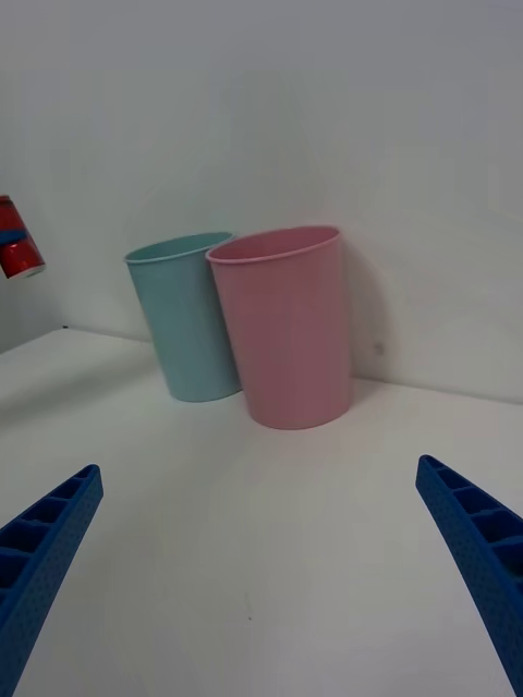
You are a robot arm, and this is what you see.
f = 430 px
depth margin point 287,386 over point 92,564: 0.115 m
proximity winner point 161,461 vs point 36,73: point 161,461
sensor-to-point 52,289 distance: 1.083 m
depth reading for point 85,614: 0.354 m
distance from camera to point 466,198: 0.448 m
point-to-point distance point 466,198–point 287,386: 0.283 m
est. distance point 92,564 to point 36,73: 0.823 m
